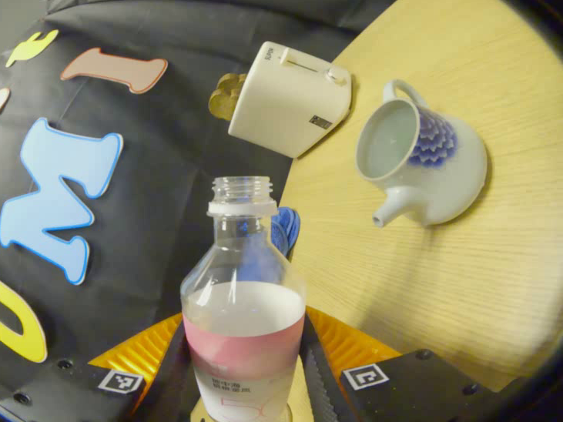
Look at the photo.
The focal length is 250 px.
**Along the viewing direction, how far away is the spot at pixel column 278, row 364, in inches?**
3.7 inches

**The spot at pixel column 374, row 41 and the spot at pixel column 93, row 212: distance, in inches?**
27.9 inches

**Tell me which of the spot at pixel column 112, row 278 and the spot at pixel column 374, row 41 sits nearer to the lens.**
the spot at pixel column 374, row 41

